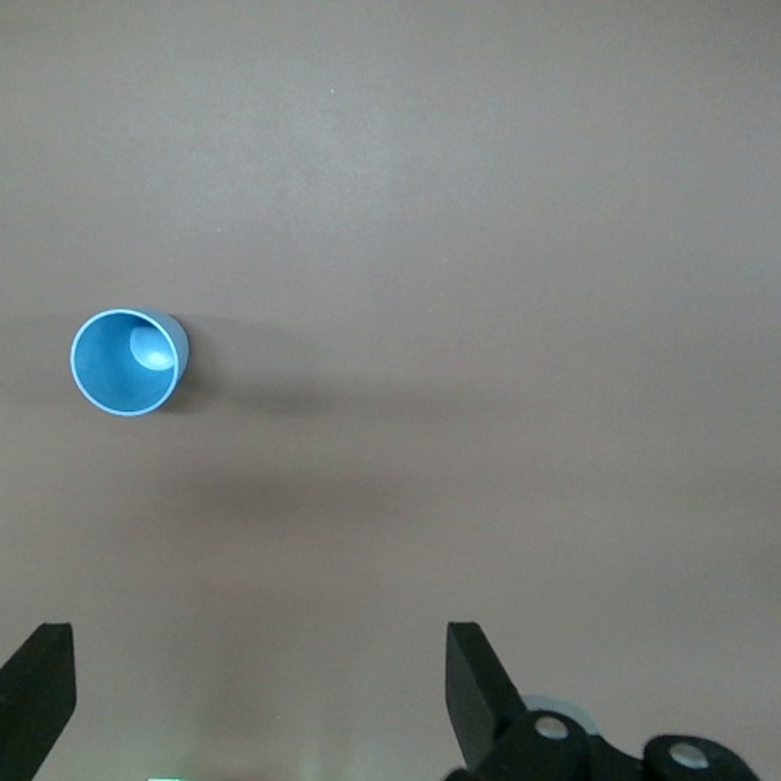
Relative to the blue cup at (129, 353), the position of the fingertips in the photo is lower.
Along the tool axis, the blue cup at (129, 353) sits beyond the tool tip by 15.3 inches.
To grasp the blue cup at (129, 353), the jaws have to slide left.
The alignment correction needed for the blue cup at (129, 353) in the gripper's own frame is 5.5 inches left and 2.6 inches up.
